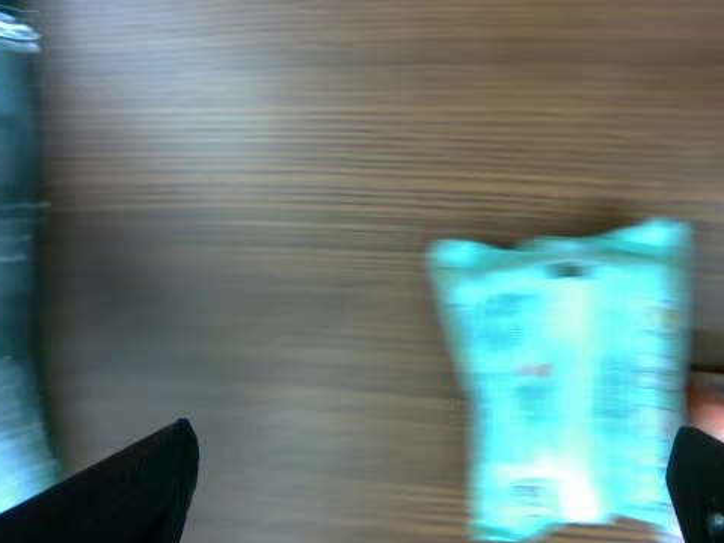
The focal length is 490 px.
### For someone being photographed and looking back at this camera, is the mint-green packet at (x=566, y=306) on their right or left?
Left.

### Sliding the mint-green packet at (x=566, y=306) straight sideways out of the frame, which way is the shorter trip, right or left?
Right.

